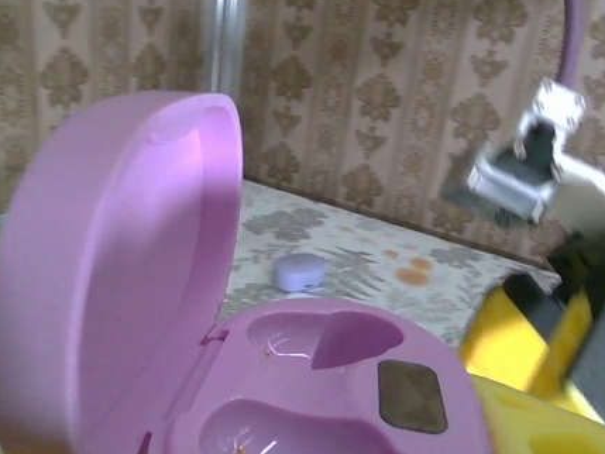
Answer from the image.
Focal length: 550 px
1. The spot at (545, 409) is how far from the camera, in cm? Round it.
8 cm
2. distance from camera to the open purple charging case at (334, 442), in cm? Round it.
7 cm
3. I need to know: is the spot at (302, 292) nearer the camera than the spot at (519, 367) is?
No
4. Taking depth into account, what's the distance between the spot at (545, 409) and the open purple charging case at (334, 442), in cm? Round it.
3 cm
5. Need depth of the spot at (45, 124) from the camera. Answer in cm. Round it.
63 cm
6. the depth at the spot at (339, 82), in cm? Round it.
80 cm
